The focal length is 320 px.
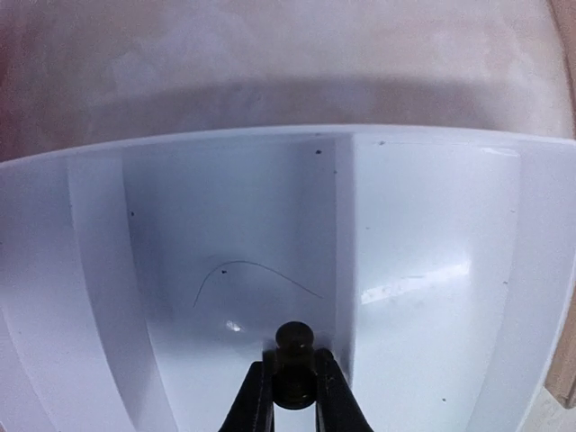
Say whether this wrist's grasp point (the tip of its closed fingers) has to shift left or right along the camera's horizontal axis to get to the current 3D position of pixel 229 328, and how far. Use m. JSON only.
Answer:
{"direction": "left", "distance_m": 0.025}

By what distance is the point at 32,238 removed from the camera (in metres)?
0.11

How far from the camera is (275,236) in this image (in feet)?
0.37

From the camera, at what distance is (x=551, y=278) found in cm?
8.7

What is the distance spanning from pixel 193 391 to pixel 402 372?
9.5 centimetres

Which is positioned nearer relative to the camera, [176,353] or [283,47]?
[283,47]

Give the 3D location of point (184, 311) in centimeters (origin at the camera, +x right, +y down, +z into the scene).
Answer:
(-4.1, 3.8, 11.8)

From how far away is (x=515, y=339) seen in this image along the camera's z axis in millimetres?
106

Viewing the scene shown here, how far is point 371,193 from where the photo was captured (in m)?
0.11

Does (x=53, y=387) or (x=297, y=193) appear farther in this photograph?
(x=53, y=387)

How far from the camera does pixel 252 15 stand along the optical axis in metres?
0.10

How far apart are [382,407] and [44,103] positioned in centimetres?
20.6

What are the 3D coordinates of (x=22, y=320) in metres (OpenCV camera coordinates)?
(-0.145, 0.056, 0.123)

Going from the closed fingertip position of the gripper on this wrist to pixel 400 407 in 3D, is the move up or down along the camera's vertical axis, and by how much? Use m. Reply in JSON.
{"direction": "down", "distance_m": 0.041}

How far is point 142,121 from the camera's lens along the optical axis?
0.348ft

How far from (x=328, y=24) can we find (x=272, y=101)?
3.5cm

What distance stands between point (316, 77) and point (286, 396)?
0.10 meters

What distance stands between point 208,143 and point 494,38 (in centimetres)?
12.3

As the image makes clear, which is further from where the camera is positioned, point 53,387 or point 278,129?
point 53,387

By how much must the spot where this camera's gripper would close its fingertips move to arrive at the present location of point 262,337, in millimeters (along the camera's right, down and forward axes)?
(-12, -3, 26)

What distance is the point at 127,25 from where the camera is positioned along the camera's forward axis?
0.323 ft

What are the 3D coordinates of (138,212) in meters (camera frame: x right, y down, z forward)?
(-0.057, -0.001, 0.111)

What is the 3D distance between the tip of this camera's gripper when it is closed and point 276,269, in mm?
38

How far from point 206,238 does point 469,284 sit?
0.11 meters

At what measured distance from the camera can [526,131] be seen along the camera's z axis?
0.10 meters
